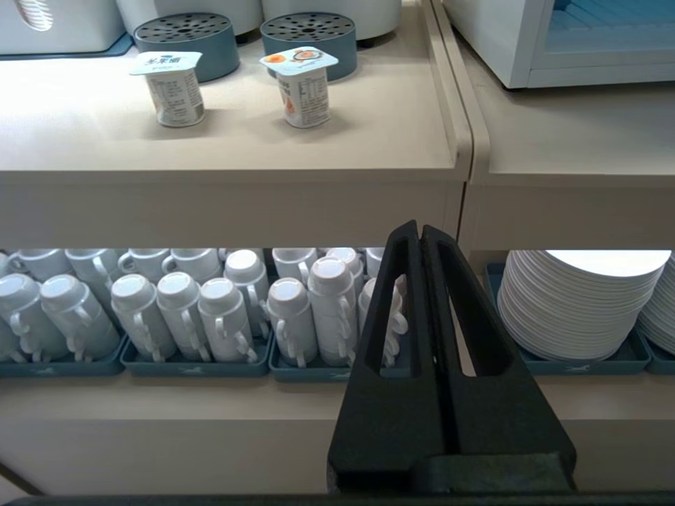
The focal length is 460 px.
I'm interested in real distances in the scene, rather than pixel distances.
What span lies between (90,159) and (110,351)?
0.552m

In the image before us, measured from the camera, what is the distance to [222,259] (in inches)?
33.68

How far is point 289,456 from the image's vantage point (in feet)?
2.929

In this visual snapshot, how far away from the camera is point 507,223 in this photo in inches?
18.12

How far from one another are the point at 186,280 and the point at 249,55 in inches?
14.76

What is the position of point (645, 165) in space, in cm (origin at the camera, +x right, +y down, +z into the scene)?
(29.2, -8.3, 41.0)

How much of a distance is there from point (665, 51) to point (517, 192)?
0.268m

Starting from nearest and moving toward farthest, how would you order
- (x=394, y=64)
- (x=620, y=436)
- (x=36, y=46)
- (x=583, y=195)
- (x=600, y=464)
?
(x=583, y=195) → (x=394, y=64) → (x=36, y=46) → (x=620, y=436) → (x=600, y=464)

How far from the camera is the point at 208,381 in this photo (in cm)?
85.8

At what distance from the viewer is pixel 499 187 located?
42.8 cm

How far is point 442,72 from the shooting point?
20.31 inches

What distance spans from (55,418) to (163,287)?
0.305 metres

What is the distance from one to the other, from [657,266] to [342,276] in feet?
1.575

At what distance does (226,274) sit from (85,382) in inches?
13.10

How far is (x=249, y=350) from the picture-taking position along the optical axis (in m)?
0.835

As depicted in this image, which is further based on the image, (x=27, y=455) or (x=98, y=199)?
(x=27, y=455)

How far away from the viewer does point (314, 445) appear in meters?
0.854

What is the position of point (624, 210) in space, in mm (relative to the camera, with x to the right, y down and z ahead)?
(283, -42, 429)

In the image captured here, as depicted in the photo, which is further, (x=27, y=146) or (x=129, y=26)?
(x=129, y=26)

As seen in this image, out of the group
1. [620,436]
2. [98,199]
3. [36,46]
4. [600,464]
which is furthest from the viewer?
[600,464]

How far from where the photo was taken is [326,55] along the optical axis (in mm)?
470

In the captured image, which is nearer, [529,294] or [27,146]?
[27,146]

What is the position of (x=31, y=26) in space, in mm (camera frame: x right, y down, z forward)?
(-410, -306, 662)
